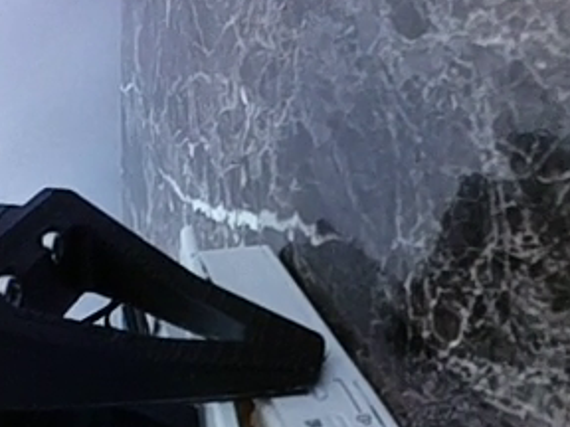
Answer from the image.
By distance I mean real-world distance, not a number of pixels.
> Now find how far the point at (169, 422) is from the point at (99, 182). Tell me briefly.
Roughly 0.568 meters in a straight line.
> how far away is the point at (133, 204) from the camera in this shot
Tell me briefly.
Approximately 0.577 meters.
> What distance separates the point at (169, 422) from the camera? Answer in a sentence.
I'd estimate 0.164 meters.
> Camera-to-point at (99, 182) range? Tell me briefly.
0.700 meters, roughly.
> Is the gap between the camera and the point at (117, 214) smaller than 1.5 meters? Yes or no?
yes
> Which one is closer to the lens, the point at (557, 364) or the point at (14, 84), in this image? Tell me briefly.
The point at (557, 364), it seems.
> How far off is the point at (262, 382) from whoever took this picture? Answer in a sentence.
The camera is 0.125 meters from the point at (262, 382).
